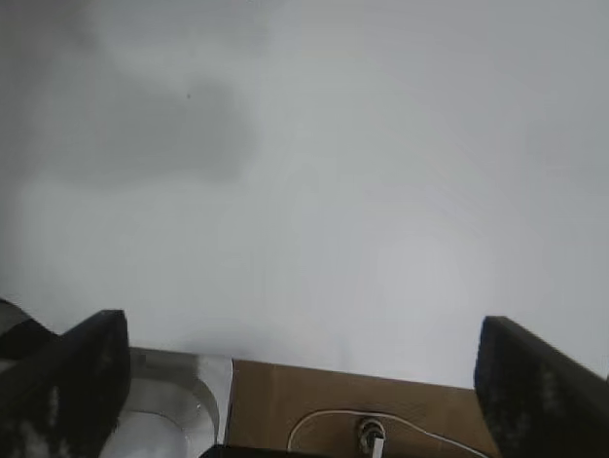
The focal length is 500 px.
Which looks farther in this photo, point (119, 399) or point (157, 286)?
point (157, 286)

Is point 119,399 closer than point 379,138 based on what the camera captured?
Yes

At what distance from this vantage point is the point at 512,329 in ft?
0.365

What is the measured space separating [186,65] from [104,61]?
5.2 cm

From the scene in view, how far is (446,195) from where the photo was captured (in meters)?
0.349

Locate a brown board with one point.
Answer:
[321, 389]

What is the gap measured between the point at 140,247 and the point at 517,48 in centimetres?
29.2

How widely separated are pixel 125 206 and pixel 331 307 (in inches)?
6.12

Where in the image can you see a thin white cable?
[331, 412]

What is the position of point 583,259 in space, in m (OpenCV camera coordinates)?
(0.197, 0.022, 0.357)

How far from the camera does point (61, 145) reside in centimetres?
32.8

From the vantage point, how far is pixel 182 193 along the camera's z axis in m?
0.340

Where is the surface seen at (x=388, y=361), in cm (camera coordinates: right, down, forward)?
(5.8, 9.2, 34.9)

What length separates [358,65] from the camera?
34.1 centimetres

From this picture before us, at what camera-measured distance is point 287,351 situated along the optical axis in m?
0.346

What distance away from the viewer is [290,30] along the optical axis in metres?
0.337

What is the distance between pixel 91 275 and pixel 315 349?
159 millimetres

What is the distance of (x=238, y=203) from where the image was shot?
343 mm
